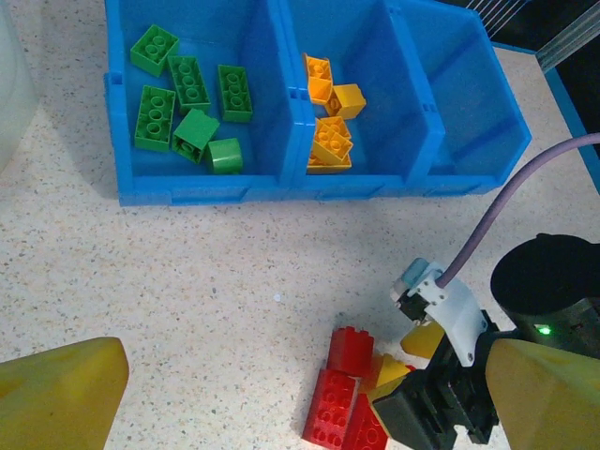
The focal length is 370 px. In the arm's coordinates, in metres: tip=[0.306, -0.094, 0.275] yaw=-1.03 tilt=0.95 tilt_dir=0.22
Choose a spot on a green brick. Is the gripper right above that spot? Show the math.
Green brick: pixel (236, 105)
Where the gripper would land: (187, 373)
Offset right in the image ≈ 0.016 m
Offset up in the image ≈ 0.282 m
Image right, in the arm's axes = (cos(yaw), sin(yaw)) = (cos(-1.03), sin(-1.03)) = (0.515, -0.857)
Image up, in the arm's axes = (-sin(yaw), cos(yaw)) = (0.857, 0.515)
Move = offset right * image right + offset up * image up = 0.016 * (0.515, -0.857) + 0.282 * (0.857, 0.515) = (0.250, 0.132) m
New position = tip + move = (0.306, -0.094) + (0.250, 0.132) = (0.556, 0.038) m
Length of the move = sqrt(0.250^2 + 0.132^2) = 0.283 m
Lined up (within 0.02 m)? 0.283 >= 0.02, so no
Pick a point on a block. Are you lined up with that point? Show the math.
Block: pixel (151, 52)
Where the gripper would land: (187, 373)
Offset right in the image ≈ -0.082 m
Offset up in the image ≈ 0.323 m
Image right, in the arm's axes = (cos(yaw), sin(yaw)) = (cos(-1.03), sin(-1.03)) = (0.515, -0.857)
Image up, in the arm's axes = (-sin(yaw), cos(yaw)) = (0.857, 0.515)
Move = offset right * image right + offset up * image up = -0.082 * (0.515, -0.857) + 0.323 * (0.857, 0.515) = (0.235, 0.237) m
New position = tip + move = (0.306, -0.094) + (0.235, 0.237) = (0.541, 0.143) m
Length of the move = sqrt(0.235^2 + 0.237^2) = 0.334 m
Lined up (within 0.02 m)? 0.334 >= 0.02, so no
